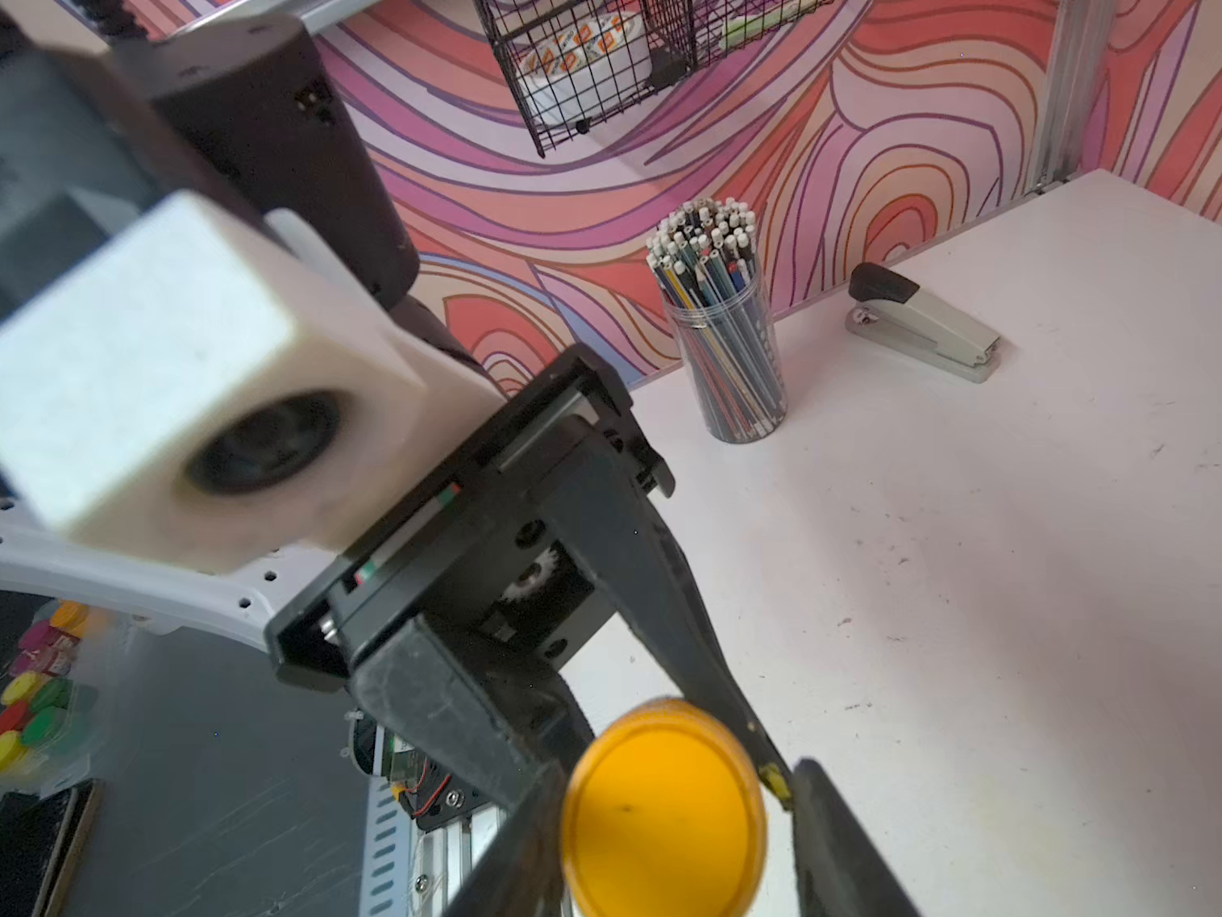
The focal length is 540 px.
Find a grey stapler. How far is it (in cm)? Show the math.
Position in the image: (901, 317)
Endpoints: (849, 291), (998, 355)
Size in the image = sqrt((998 - 849)**2 + (355 - 291)**2) = 162 px
True size ~ 14.5 cm
Distance = focal length * true size / size in the image = 540 * 14.5 / 162 = 48.3 cm
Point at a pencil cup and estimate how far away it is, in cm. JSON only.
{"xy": [724, 334], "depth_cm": 43.4}
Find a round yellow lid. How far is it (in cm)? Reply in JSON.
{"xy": [665, 801], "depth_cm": 8.7}
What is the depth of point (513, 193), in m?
0.526
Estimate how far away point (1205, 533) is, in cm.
35.6
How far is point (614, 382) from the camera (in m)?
0.147
